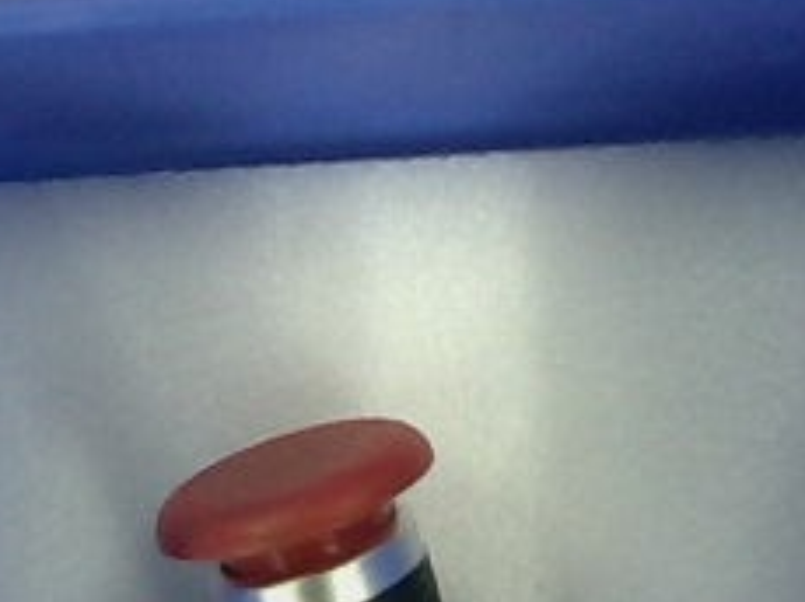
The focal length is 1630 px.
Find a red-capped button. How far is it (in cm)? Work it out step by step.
Location: (295, 505)
Edges: (159, 541), (429, 468)
Size in the image = √((429 - 159)² + (541 - 468)²) = 280 px
Real size ≈ 3.7 cm
Depth = focal length · real size / size in the image = 1630 · 3.7 / 280 = 21.5 cm
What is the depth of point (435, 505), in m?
0.247
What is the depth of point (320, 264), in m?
0.242
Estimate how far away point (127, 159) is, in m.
0.237
